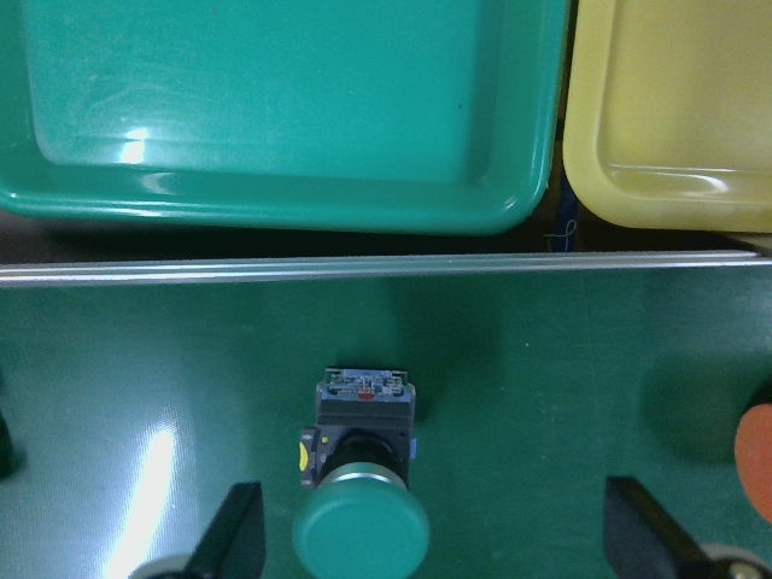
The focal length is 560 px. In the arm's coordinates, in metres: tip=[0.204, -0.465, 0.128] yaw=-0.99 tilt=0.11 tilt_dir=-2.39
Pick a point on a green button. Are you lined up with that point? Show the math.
Green button: pixel (360, 527)
Spot straight below the gripper: (418, 422)
Gap right in the picture: about -0.021 m
Gap up in the picture: about -0.014 m
Picture right, in the arm's axes = (cos(yaw), sin(yaw)) = (cos(-0.99), sin(-0.99)) = (0.549, -0.836)
Picture up, in the arm's axes = (-sin(yaw), cos(yaw)) = (0.836, 0.549)
Move = gap right * picture right + gap up * picture up = -0.021 * (0.549, -0.836) + (-0.014) * (0.836, 0.549) = (-0.023, 0.010) m
Target = tip + move = (0.204, -0.465) + (-0.023, 0.010) = (0.181, -0.455) m
Length of the move = sqrt((-0.023)^2 + 0.010^2) = 0.025 m
Lined up (within 0.02 m)? 0.025 >= 0.02, so no
